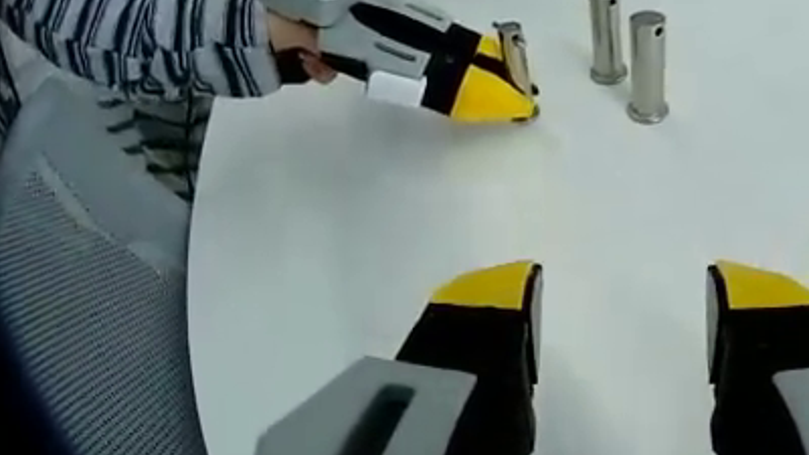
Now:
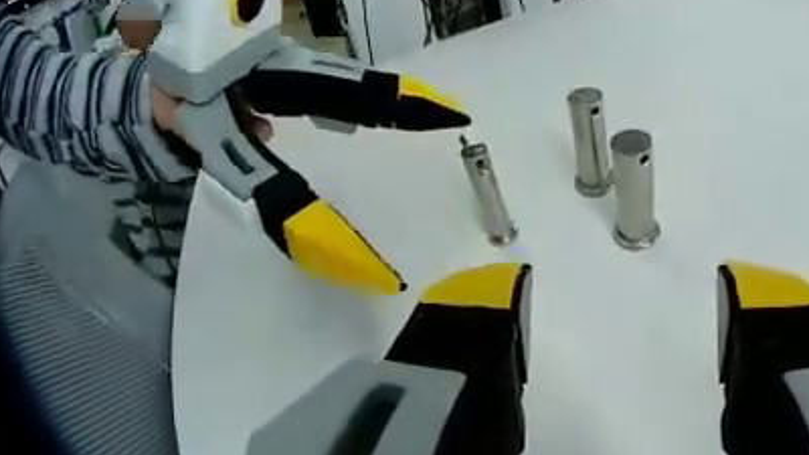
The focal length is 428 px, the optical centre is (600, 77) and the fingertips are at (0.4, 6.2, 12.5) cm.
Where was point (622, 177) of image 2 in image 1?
[637, 56]
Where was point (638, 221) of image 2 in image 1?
[650, 97]
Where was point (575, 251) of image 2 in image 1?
[591, 131]
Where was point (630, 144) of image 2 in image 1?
[645, 20]
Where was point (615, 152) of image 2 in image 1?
[632, 28]
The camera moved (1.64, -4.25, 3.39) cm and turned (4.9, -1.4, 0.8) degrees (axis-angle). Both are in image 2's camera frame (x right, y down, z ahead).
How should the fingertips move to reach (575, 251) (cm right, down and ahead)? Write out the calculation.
In image 1: (591, 131)
Lens distortion: too large to triangulate
Depth ≈ 22.1 cm
Right of the camera ≈ -1.4 cm
Down from the camera ≈ 9.6 cm
Offset = (right, down, depth) - fingertips = (-1.4, 9.6, 22.1) - (0.4, 6.2, 12.5) = (-1.8, 3.4, 9.6) cm
Between the fingers? no
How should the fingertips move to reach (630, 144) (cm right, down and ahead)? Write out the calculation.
In image 1: (645, 20)
Lens distortion: small
With the camera's turn undone = (645, 20) rotated by (-4.9, 1.4, -0.8) degrees = (655, 56)
Shift in y = 56 - 144 = -88 px
Pixels from centre = 56 - 77 = -21 px
Depth = (focal length × move down - pixels from centre × move ahead) / shift = (428 × (-4.25) - (-21) × 3.39) / (-88) = (-1819 - (-71.19)) / (-88) = -1747.81 / (-88) = 19.9 cm
Right of the camera = (x - centre x) × depth / focal length = (630 - 600) × 19.9 / 428 = 1.4 cm
Down from the camera = (y - centre y) × depth / focal length = (144 - 77) × 19.9 / 428 = 3.1 cm
Offset = (right, down, depth) - fingertips = (1.4, 3.1, 19.9) - (0.4, 6.2, 12.5) = (1.0, -3.1, 7.4) cm
Between the fingers? no
